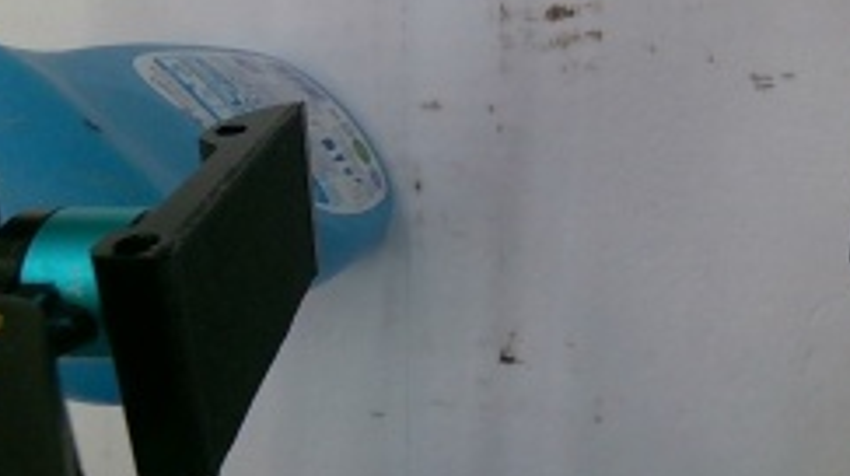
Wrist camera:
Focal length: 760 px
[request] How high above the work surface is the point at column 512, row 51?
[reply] Approximately 0 millimeters
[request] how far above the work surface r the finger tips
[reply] Approximately 180 millimeters
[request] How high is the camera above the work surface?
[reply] Approximately 294 millimeters
